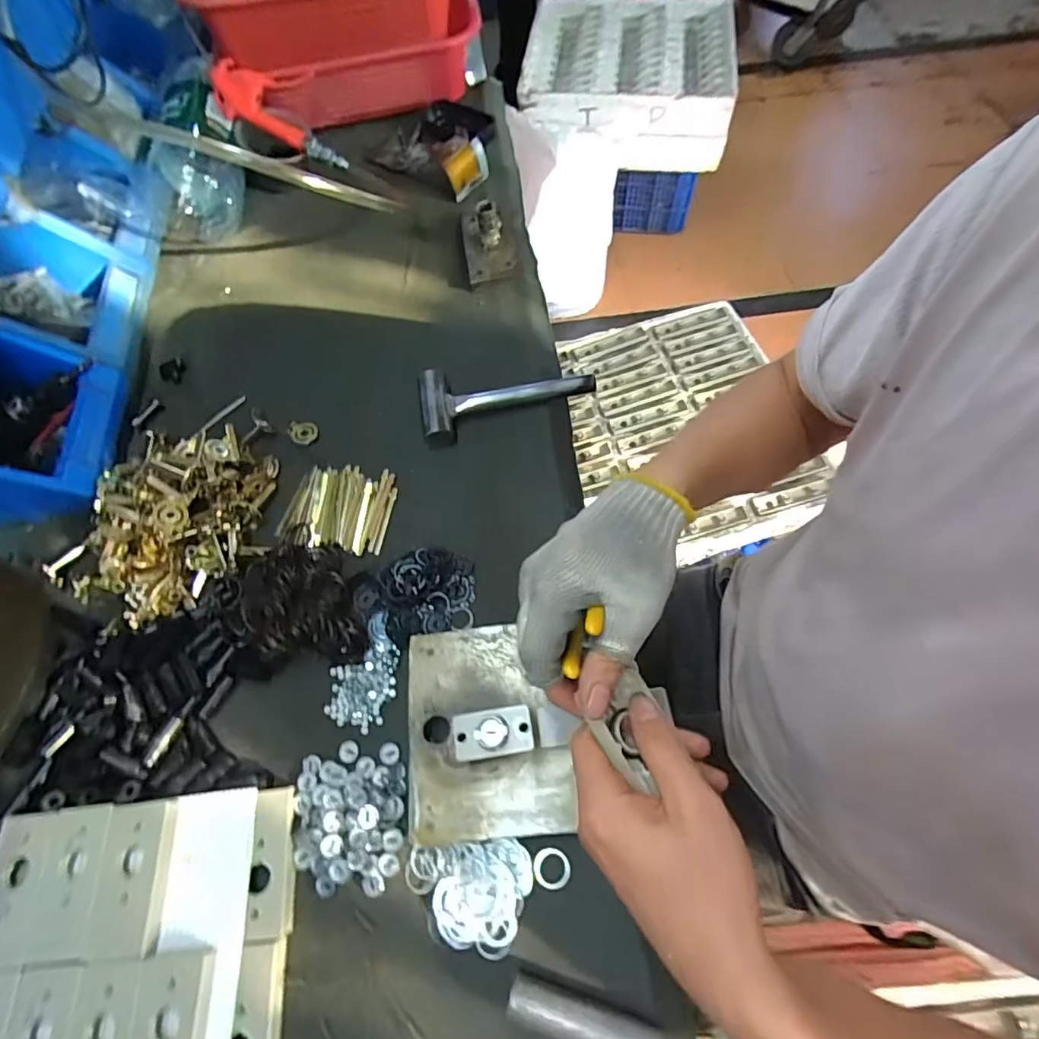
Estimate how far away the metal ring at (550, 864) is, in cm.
37.5
